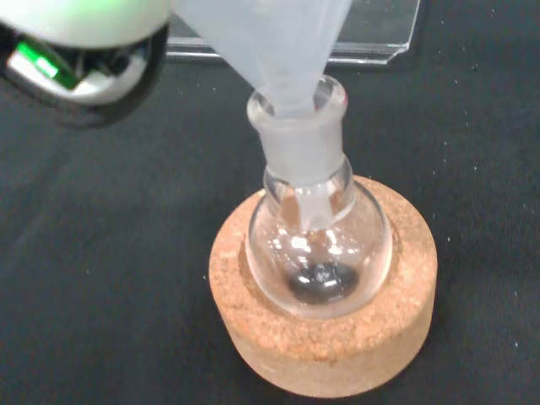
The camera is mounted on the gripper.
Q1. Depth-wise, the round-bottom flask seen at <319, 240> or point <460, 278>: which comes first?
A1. round-bottom flask seen at <319, 240>

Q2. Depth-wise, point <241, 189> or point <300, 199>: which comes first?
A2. point <300, 199>

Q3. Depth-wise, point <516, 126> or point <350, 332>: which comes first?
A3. point <350, 332>

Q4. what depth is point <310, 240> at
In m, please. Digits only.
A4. 0.157

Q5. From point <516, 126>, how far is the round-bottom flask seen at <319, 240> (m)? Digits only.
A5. 0.142

